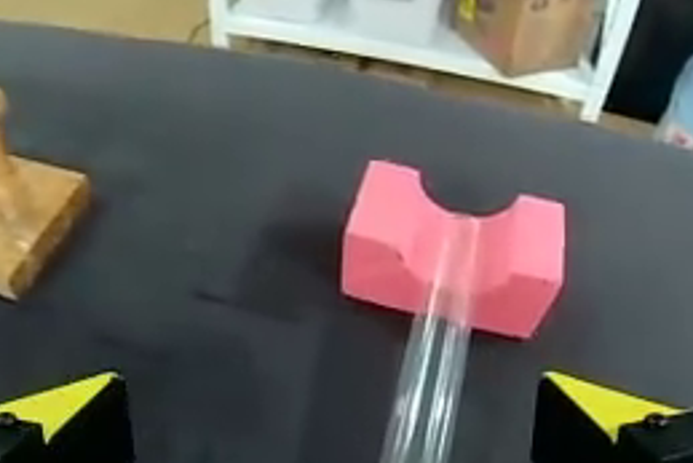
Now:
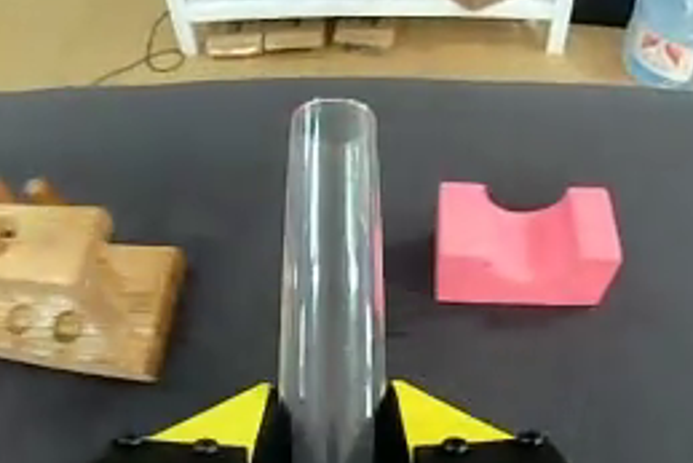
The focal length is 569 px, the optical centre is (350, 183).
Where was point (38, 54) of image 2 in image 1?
hidden
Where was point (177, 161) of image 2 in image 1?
[128, 106]
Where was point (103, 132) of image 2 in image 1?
[70, 68]
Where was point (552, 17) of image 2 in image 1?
[585, 99]
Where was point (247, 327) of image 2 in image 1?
[130, 272]
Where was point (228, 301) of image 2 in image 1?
[122, 242]
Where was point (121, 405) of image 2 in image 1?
out of view
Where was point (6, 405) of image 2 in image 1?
out of view
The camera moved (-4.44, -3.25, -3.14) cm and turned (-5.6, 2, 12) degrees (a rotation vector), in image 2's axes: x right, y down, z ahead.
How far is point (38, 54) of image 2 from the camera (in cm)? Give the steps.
Same point in image 1: hidden, so can't triangulate
Depth by eye ~ 185.4 cm
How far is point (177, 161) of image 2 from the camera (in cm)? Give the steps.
Same point in image 1: (128, 106)
Lens distortion: too large to triangulate
Depth by eye ~ 32.9 cm
